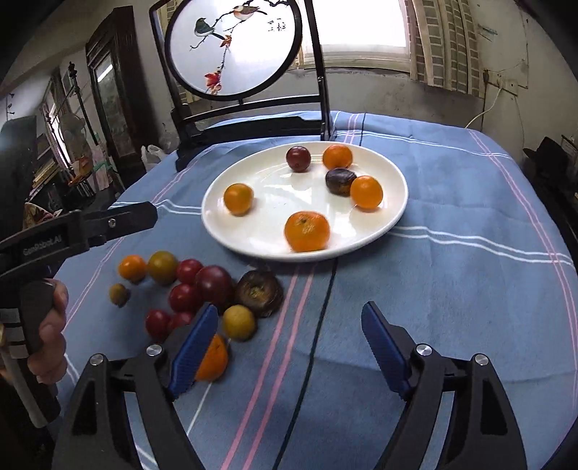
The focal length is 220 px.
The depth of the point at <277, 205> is 28.2cm.
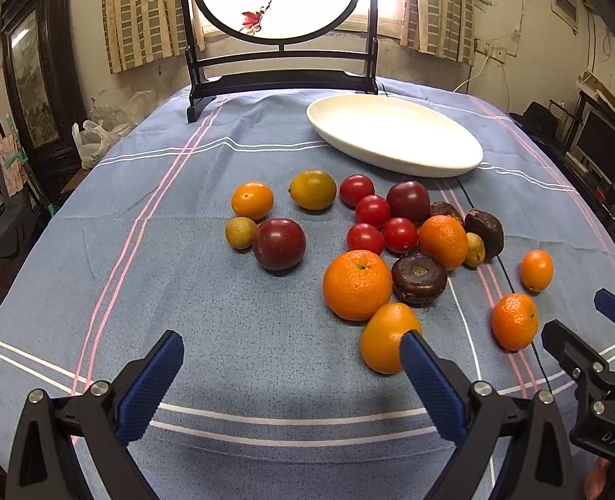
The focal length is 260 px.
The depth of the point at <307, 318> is 17.2cm.
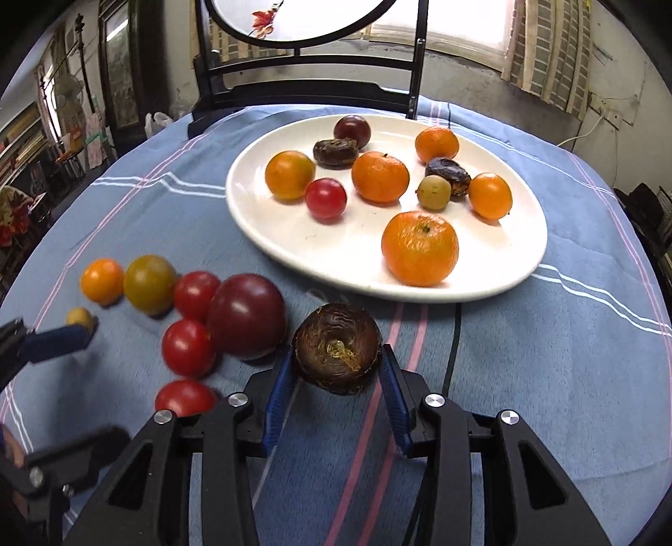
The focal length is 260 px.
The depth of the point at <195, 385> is 9.8cm.
